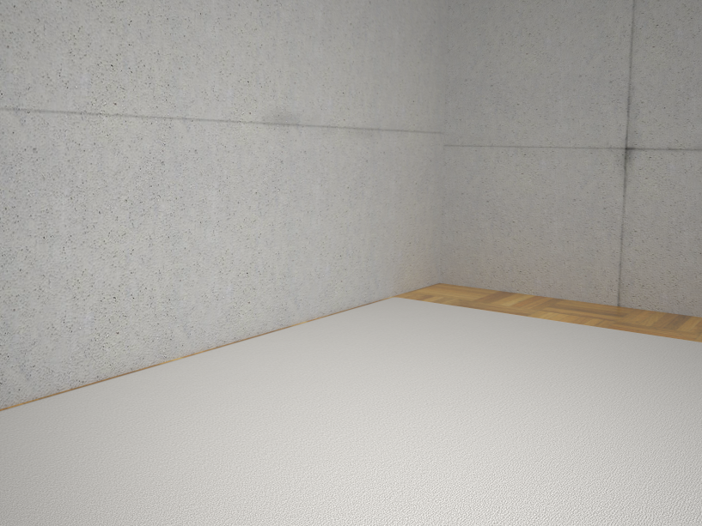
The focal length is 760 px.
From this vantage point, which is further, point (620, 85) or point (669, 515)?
point (620, 85)

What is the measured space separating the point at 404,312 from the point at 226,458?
8.05 ft

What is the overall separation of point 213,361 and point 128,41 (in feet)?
5.14

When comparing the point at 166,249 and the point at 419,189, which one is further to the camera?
the point at 419,189

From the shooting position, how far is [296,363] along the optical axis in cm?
377

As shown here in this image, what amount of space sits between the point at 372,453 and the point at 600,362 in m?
1.68

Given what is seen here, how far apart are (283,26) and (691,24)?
2.63 metres

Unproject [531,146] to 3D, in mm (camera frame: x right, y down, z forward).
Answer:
(1314, -851, 5471)

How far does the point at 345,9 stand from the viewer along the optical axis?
4.66 meters

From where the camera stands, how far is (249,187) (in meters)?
4.12

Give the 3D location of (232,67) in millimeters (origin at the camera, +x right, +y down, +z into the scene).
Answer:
(-618, -1021, 3916)

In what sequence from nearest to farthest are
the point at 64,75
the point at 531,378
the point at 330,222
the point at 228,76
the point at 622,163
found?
the point at 64,75
the point at 531,378
the point at 228,76
the point at 330,222
the point at 622,163

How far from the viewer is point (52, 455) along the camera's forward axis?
8.68 feet

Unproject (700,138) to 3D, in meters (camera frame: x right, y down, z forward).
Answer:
(2.25, -0.80, 4.81)

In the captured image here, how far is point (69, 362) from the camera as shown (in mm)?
3317

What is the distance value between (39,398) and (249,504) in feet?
4.42

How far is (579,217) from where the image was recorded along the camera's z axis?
5.33m

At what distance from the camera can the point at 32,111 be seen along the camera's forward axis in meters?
3.03

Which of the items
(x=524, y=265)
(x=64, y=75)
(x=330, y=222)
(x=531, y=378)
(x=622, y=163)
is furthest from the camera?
(x=524, y=265)

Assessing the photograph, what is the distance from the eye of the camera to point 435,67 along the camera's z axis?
18.5 feet

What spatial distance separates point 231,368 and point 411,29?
290 cm

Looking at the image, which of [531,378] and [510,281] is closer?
[531,378]

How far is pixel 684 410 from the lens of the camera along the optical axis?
318 centimetres
